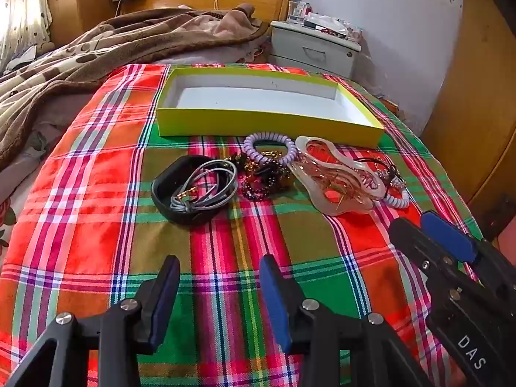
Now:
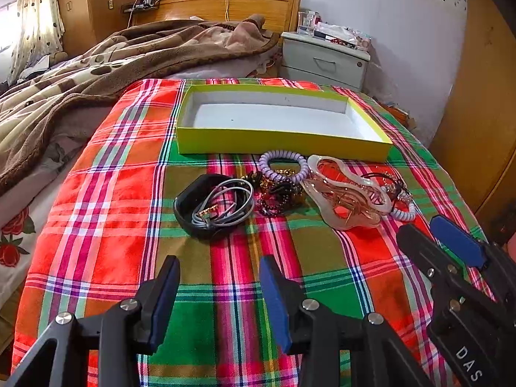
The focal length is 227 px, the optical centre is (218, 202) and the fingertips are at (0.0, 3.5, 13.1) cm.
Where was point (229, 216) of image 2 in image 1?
[210, 199]
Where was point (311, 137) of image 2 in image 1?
[299, 119]
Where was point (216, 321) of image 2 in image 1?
[197, 314]
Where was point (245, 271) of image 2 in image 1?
[228, 259]
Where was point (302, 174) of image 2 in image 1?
[289, 156]
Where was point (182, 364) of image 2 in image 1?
[160, 362]
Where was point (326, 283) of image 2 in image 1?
[317, 272]
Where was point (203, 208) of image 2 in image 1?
[182, 191]
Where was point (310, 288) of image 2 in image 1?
[300, 277]
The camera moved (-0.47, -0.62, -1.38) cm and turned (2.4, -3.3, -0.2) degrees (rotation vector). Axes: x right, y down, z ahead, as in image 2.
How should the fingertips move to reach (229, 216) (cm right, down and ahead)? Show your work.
Match in image 1: (210, 199)
Lens distortion: small
Corrected for the turn = (210, 199) rotated by (-2.4, 3.3, 0.2) degrees = (223, 209)
Disparity in y = 209 - 216 = -7 px, too small to triangulate
Estimated depth ~ 17.0 cm
Right of the camera = (x - centre x) * depth / focal length = (229 - 218) * 17.0 / 227 = 0.8 cm
Down from the camera = (y - centre y) * depth / focal length = (216 - 202) * 17.0 / 227 = 1.0 cm
Offset = (right, down, depth) - fingertips = (0.8, 1.0, 17.0) - (0.0, 3.5, 13.1) = (0.8, -2.5, 3.9) cm
Is that point where the fingertips would close? no
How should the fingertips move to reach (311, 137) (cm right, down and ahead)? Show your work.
Match in image 1: (299, 119)
Lens distortion: too large to triangulate
Estimated depth ~ 22.5 cm
Right of the camera ~ 10.1 cm
Down from the camera ~ -7.0 cm
Offset = (right, down, depth) - fingertips = (10.1, -7.0, 22.5) - (0.0, 3.5, 13.1) = (10.1, -10.5, 9.4) cm
Is that point where the fingertips would close? no
